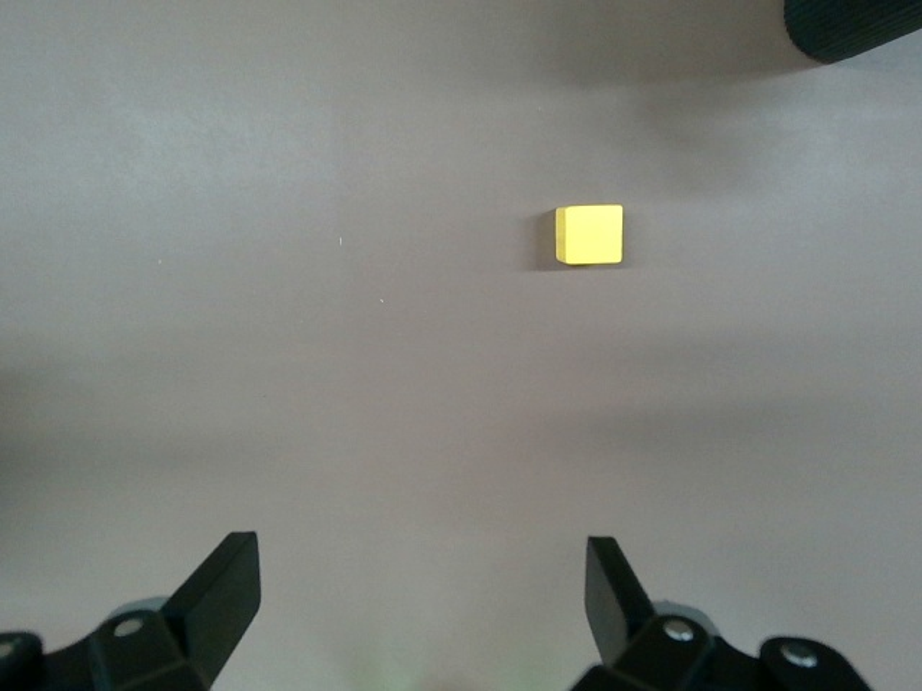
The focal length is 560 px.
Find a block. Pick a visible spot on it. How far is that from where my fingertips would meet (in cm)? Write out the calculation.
Where the fingertips would meet: at (427, 550), depth ≈ 16.4 cm
Block: at (591, 235), depth ≈ 47.9 cm
Forward = object depth - fingertip depth = 47.9 - 16.4 = 31.5 cm
Right of the fingertips ≈ 12.0 cm
Down from the fingertips ≈ -15.7 cm
Total distance = √(forward² + right² + down²) = √(31.5² + 12.0² + (-15.7)²) = 37.2 cm
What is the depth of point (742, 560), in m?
0.61
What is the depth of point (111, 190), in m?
0.51
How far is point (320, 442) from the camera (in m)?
0.57
